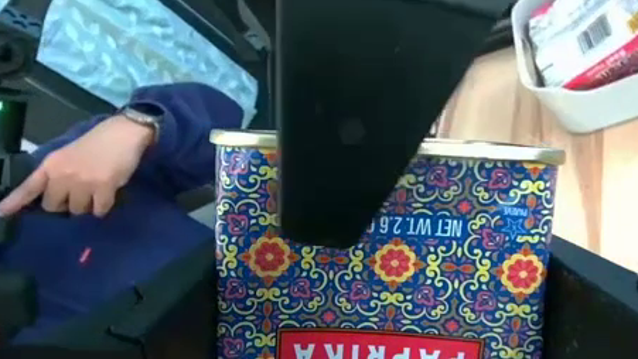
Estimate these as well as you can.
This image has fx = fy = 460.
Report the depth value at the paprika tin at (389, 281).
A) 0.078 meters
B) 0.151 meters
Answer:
A)
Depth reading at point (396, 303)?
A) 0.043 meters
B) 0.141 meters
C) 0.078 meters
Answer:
C)
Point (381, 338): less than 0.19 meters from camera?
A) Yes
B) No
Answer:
A)
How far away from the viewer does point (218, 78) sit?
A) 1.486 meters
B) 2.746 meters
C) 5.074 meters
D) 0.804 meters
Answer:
B)
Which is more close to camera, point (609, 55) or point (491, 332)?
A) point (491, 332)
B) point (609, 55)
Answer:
A)
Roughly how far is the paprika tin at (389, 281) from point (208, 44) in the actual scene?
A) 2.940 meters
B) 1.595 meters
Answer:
A)
